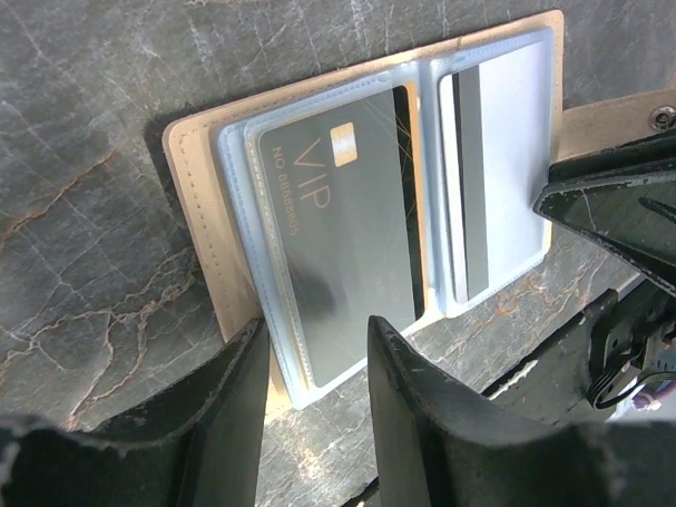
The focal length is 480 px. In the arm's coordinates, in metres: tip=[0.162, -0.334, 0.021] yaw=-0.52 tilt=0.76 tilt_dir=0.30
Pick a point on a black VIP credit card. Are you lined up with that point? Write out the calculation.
Black VIP credit card: at (336, 156)
Where the gripper would land if lowered vertically: (309, 323)
Offset right in the picture ≈ 0.009 m
Offset up in the picture ≈ 0.051 m
Picture right, in the arm's axes = (cos(yaw), sin(yaw)) = (cos(-0.52), sin(-0.52)) = (0.868, -0.497)
Picture up, in the arm's axes = (-sin(yaw), cos(yaw)) = (0.497, 0.868)
Move = offset right · picture right + offset up · picture up = 0.009 · (0.868, -0.497) + 0.051 · (0.497, 0.868) = (0.033, 0.040) m
Goal = tip + move = (0.162, -0.334) + (0.033, 0.040) = (0.195, -0.294) m
Distance to move = √(0.033² + 0.040²) = 0.052 m
Lined up (within 0.02 m)? 0.052 ≥ 0.02, so no
